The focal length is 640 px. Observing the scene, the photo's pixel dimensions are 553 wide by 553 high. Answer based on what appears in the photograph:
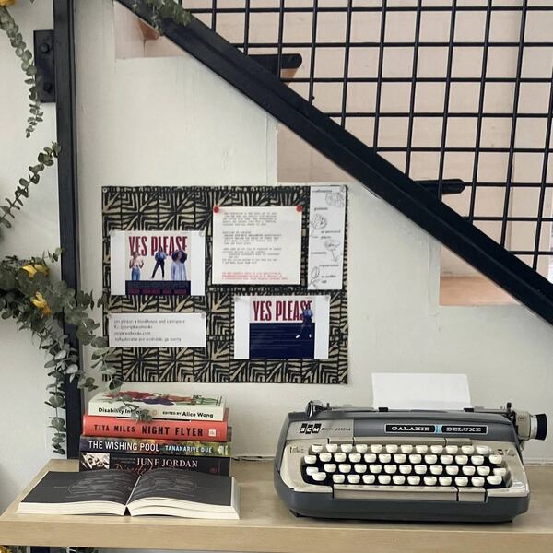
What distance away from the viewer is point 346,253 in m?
1.46

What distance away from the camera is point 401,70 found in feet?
6.56

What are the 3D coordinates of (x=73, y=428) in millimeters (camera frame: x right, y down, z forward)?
(-468, 349, 1484)

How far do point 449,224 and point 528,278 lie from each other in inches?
8.1

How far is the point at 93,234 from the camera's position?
147 centimetres

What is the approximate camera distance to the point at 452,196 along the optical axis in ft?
6.73

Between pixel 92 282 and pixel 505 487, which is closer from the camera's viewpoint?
pixel 505 487

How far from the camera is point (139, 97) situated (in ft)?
4.70

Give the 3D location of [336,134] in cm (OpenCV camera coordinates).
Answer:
(13, -30, 135)

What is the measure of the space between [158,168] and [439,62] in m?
1.04

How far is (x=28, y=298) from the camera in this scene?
4.55 ft

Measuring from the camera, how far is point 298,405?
1.51 meters

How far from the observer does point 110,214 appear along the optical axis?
146 centimetres

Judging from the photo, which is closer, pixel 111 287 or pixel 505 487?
pixel 505 487

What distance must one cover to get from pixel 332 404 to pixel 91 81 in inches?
36.0

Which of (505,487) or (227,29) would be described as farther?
(227,29)

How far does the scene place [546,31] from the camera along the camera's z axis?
2043mm

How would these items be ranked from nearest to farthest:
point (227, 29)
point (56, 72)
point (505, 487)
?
point (505, 487), point (56, 72), point (227, 29)

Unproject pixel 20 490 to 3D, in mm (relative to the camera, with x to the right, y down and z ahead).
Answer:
(-616, 516, 1552)

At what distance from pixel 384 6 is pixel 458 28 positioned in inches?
32.6

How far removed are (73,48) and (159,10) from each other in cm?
24

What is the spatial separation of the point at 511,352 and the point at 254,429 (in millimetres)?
620

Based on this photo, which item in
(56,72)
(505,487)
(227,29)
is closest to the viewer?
(505,487)
